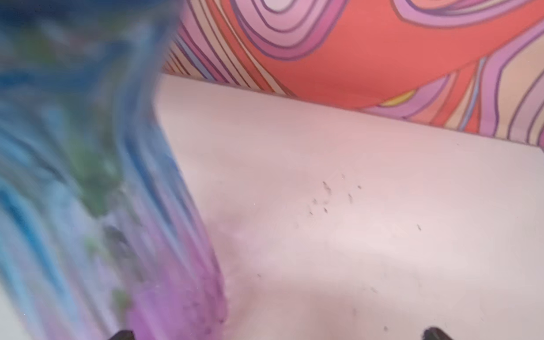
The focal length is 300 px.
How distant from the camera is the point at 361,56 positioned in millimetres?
431

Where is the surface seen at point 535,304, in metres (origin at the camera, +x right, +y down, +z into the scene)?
(0.237, 0.113, 0.255)

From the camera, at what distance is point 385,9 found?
0.39 meters

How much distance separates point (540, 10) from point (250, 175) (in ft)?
1.30

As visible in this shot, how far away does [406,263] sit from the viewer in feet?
0.90

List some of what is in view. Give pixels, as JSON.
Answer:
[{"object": "purple-blue vase", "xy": [91, 188]}]

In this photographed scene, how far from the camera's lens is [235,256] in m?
0.26

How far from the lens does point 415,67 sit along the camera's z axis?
42.2 centimetres

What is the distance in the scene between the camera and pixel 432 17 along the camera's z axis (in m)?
0.38

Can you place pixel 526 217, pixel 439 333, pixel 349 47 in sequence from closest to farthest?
pixel 439 333 < pixel 526 217 < pixel 349 47

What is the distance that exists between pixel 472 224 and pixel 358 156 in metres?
0.14

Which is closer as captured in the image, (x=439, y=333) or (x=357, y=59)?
(x=439, y=333)

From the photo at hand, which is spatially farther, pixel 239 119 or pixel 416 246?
pixel 239 119

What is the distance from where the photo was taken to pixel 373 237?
29.0 cm

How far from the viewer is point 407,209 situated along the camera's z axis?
319 millimetres

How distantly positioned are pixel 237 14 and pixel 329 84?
165 millimetres

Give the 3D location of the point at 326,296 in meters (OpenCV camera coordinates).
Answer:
(0.045, 0.098, 0.244)

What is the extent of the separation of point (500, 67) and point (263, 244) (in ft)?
1.29
